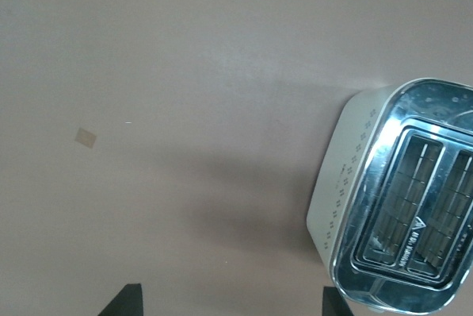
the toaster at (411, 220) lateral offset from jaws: 6.9 in to the right
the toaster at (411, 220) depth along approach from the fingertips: 6.1 in
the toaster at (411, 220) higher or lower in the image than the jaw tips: higher
